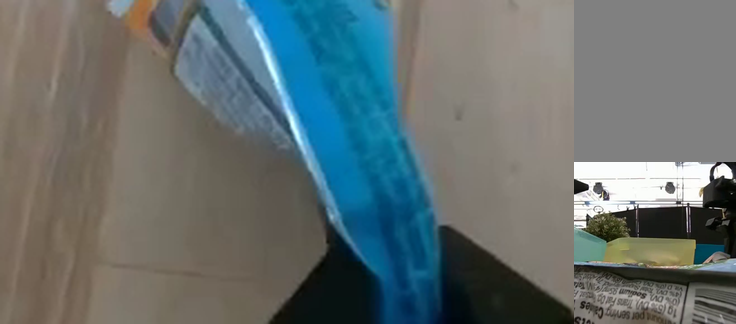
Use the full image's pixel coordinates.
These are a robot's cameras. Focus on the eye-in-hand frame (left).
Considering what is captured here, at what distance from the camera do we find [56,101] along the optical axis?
0.396ft

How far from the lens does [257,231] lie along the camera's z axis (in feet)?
0.40

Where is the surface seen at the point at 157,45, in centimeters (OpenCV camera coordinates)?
(-2.0, -1.8, 11.5)

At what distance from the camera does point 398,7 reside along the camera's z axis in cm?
12.2

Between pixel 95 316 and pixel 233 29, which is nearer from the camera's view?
pixel 233 29

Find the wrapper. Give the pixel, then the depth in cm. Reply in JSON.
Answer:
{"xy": [392, 237], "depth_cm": 8.8}

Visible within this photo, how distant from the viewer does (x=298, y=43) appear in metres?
0.09

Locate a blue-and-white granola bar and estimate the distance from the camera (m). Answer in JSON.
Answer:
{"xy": [284, 19], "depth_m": 0.087}

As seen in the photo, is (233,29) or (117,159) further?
(117,159)

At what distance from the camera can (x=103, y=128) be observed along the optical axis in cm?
12.1

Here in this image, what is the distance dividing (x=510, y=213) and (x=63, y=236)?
7.5 centimetres

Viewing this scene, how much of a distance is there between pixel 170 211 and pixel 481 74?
0.06 m

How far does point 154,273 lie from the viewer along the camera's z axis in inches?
4.78

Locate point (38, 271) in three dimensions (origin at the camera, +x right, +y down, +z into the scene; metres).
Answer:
(-0.040, 0.018, 0.121)

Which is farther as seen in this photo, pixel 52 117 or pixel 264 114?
pixel 52 117

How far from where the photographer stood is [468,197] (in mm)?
123

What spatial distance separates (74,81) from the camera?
0.12m

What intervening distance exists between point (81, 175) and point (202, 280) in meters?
0.03

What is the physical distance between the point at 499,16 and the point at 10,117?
0.08m
